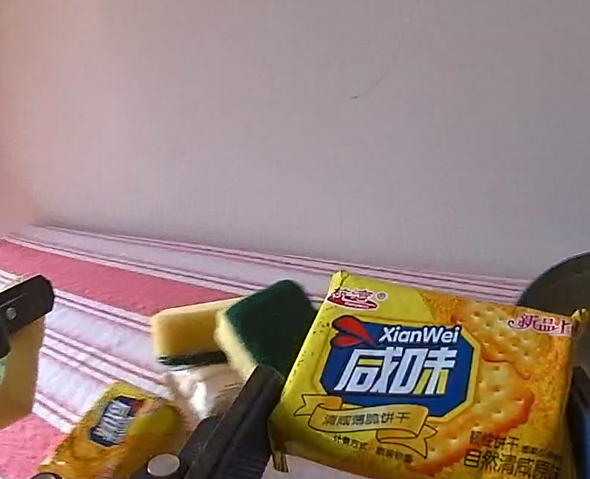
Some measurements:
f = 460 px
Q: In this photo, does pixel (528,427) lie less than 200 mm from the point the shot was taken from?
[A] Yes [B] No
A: A
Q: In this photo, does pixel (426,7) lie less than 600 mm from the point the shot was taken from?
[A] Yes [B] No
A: A
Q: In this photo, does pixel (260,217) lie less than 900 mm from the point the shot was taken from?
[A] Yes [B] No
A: A
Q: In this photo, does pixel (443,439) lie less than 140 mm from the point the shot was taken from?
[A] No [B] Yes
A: B
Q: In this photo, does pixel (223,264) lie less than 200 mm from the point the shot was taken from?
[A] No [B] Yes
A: A
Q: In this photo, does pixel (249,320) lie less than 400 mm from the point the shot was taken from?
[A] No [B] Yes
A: B
